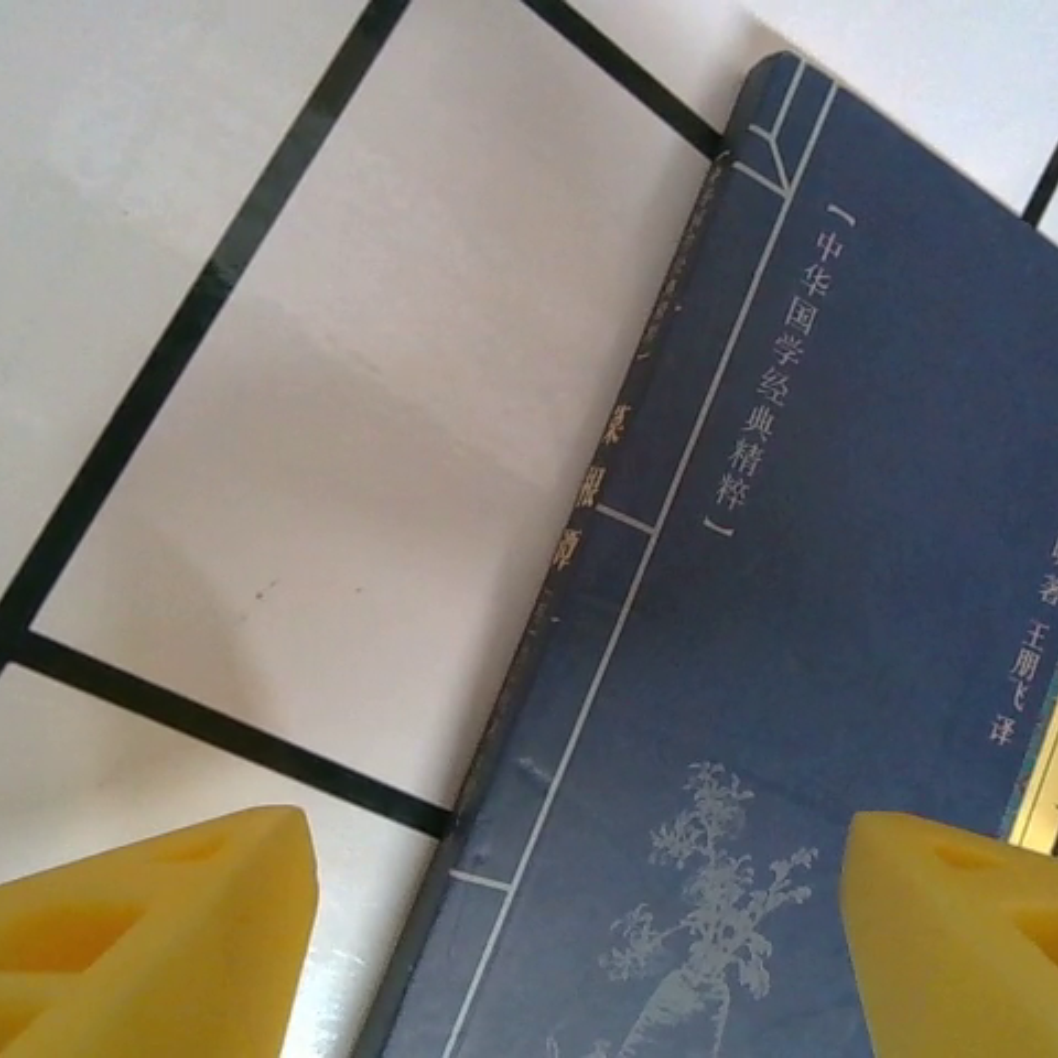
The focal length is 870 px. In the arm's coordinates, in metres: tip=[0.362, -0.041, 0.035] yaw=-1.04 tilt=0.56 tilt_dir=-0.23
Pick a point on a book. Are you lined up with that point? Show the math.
Book: at (860, 552)
Going straight down, the gripper lands at: (523, 794)
Offset right in the image ~ 0.049 m
Offset up in the image ~ 0.029 m
Image right, in the arm's axes = (cos(yaw), sin(yaw)) = (cos(-1.04), sin(-1.04)) = (0.506, -0.862)
Image up, in the arm's axes = (-sin(yaw), cos(yaw)) = (0.862, 0.506)
Move = offset right * image right + offset up * image up = 0.049 * (0.506, -0.862) + 0.029 * (0.862, 0.506) = (0.050, -0.028) m
Goal = tip + move = (0.362, -0.041) + (0.050, -0.028) = (0.412, -0.069) m
Distance to move = sqrt(0.050**2 + (-0.028)**2) = 0.057 m
Lined up (within 0.02 m)? 0.057 >= 0.02, so no
